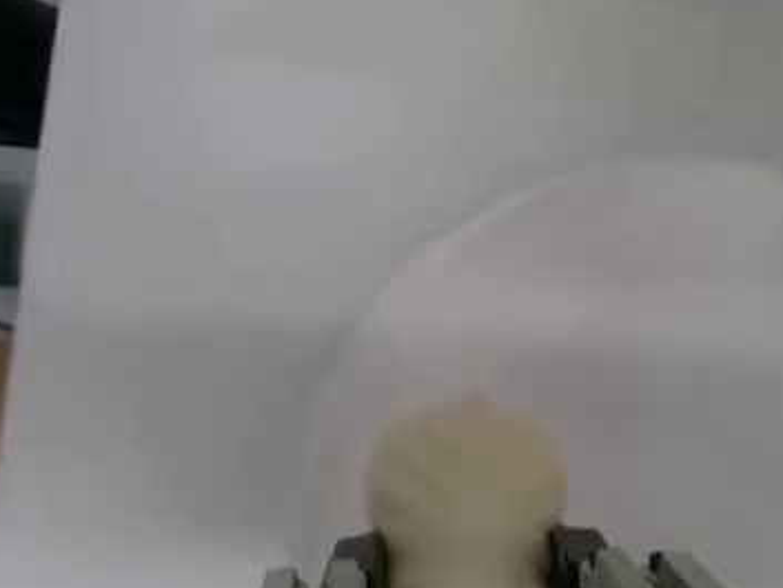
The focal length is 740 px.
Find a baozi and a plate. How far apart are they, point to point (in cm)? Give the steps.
Baozi: at (464, 495), depth ≈ 21.6 cm
Plate: at (759, 336), depth ≈ 31.6 cm
Gap in the image plane ≈ 14.1 cm
Depth gap = 31.6 - 21.6 = 10.0 cm
Distance = √(gap in the image plane² + depth gap²) = √(14.1² + 10.0²) = 17.3 cm
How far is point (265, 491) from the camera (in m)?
0.32
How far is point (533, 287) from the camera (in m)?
0.32
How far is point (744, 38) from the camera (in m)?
0.33
